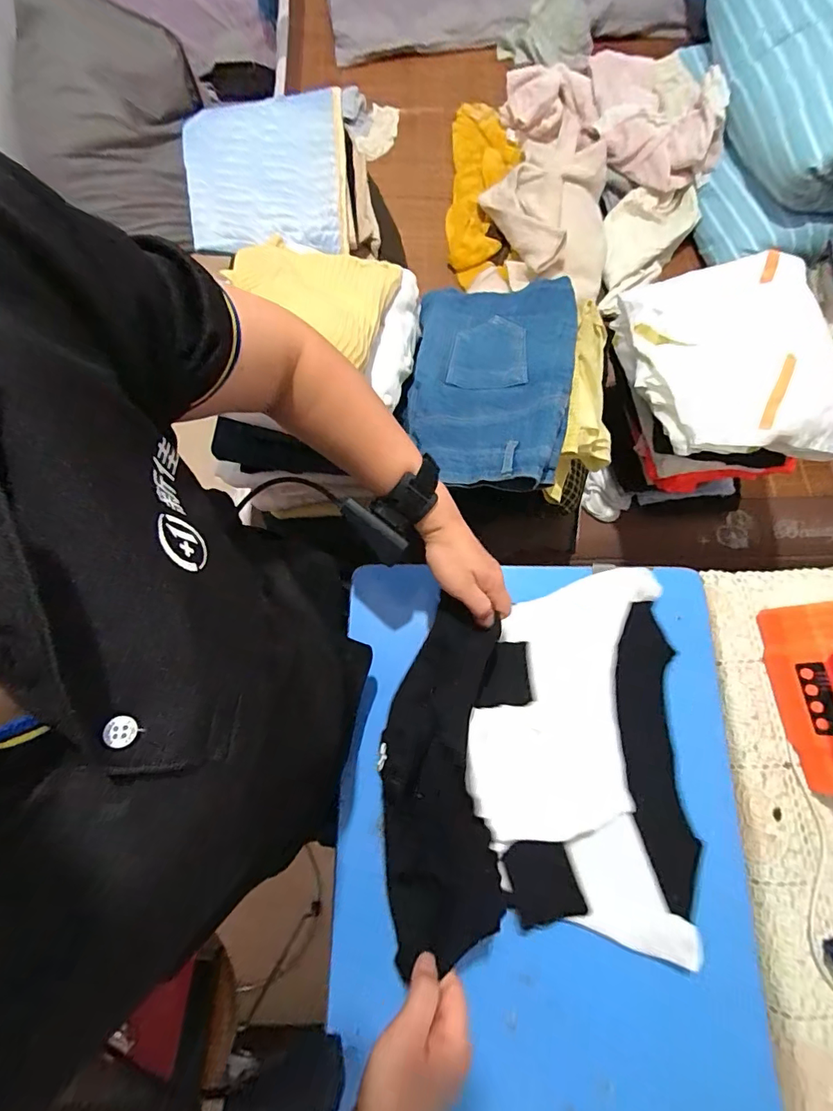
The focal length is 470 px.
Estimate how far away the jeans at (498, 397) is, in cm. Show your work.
Opposite edges: (534, 282), (534, 490)
Real size ≈ 25.7 cm
Apparent size = 490 − 282 = 208 px
Depth = focal length × real size ÷ apparent size = 470 × 25.7 ÷ 208 = 58.1 cm
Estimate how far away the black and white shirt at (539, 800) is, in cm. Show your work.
Opposite edges: (645, 569), (645, 957)
Real size ≈ 36.5 cm
Apparent size = 957 − 569 = 388 px
Depth = focal length × real size ÷ apparent size = 470 × 36.5 ÷ 388 = 44.2 cm
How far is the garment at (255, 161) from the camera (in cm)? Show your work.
Opposite edges: (185, 170), (346, 170)
Real size ≈ 24.7 cm
Apparent size = 346 − 185 = 161 px
Depth = focal length × real size ÷ apparent size = 470 × 24.7 ÷ 161 = 72.1 cm
